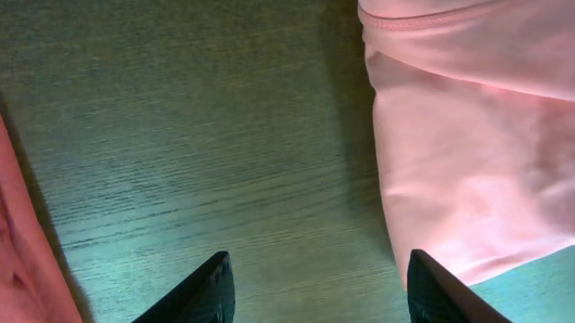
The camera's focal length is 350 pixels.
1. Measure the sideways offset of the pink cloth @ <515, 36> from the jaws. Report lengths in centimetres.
right 9.4
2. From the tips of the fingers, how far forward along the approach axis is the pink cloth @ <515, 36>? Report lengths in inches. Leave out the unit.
4.1
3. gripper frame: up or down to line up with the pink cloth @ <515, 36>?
up
